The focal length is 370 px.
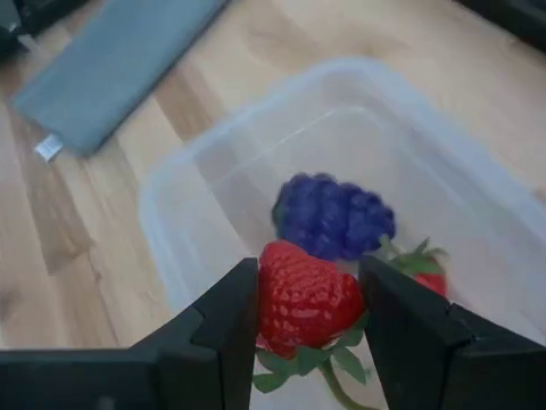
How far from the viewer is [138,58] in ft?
1.060

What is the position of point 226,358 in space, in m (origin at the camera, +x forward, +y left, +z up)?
(0.064, 0.008, -0.027)

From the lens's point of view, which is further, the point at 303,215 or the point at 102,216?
the point at 102,216

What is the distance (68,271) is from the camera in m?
0.263

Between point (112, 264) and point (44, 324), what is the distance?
0.059 meters

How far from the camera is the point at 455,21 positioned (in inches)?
10.50

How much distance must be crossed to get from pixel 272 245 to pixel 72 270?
0.208 m

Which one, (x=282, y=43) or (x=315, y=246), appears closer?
(x=315, y=246)

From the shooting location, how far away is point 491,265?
0.193 metres

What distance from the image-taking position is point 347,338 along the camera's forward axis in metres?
0.096

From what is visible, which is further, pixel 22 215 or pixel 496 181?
pixel 22 215

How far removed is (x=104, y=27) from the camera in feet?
1.148

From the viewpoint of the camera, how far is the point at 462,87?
243 millimetres

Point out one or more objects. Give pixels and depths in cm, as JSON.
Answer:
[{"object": "tupperware", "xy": [205, 161], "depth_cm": 17.0}, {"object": "strawberry", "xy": [305, 298], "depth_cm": 9.5}]

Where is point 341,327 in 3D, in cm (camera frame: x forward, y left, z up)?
(9.4, -1.7, -3.1)

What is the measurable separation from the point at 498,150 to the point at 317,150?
10.9cm

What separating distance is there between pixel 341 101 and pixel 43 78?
301mm

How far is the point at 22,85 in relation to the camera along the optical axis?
376 millimetres
